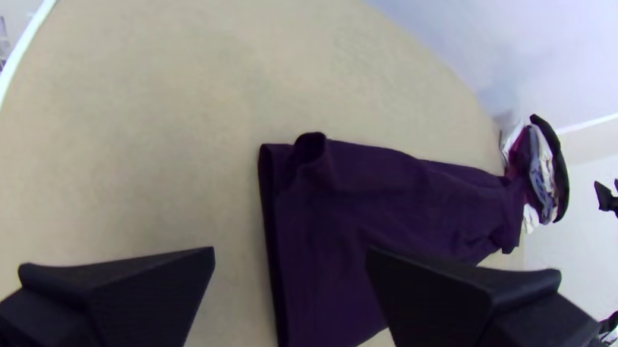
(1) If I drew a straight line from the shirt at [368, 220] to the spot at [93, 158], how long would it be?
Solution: 8.2 in
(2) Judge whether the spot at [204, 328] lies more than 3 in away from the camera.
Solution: yes
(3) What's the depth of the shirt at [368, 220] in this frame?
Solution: 8.4 in
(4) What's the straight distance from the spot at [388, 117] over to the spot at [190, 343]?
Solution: 11.2 in
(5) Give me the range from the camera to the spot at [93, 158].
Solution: 4.7 in
